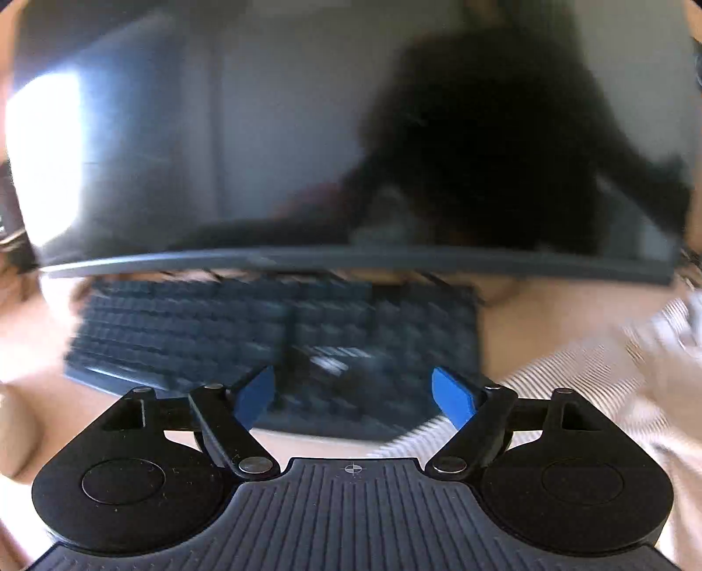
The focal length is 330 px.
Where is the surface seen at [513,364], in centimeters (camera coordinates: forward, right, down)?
(24.9, 13.5, 6.5)

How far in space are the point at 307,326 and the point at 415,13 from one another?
0.219 metres

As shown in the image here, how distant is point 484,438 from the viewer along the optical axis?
0.069 meters

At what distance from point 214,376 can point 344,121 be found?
195 millimetres

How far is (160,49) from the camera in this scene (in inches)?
6.08

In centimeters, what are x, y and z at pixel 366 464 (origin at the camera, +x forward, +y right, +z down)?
(6.0, 0.3, 3.6)

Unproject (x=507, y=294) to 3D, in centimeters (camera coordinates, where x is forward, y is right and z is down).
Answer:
(32.2, 16.4, 0.7)

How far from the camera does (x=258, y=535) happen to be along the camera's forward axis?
0.040 metres

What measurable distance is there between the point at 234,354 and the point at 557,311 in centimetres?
31.1

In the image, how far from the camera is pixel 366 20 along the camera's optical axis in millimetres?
139

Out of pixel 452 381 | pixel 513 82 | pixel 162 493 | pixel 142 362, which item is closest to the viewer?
pixel 162 493

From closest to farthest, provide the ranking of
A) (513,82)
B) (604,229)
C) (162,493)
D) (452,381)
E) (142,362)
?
(162,493) → (452,381) → (513,82) → (604,229) → (142,362)

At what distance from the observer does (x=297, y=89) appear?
0.167 m

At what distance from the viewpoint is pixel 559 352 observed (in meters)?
0.251

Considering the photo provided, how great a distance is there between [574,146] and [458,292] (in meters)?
0.139

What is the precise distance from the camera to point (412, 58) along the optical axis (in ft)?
0.486

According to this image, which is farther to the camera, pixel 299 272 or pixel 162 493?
pixel 299 272

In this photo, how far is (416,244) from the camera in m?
0.210

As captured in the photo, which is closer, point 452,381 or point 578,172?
point 452,381

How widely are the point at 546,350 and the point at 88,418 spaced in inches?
17.28

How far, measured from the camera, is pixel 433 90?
0.514 ft

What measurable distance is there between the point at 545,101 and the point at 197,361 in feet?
0.976

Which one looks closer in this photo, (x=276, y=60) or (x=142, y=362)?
(x=276, y=60)
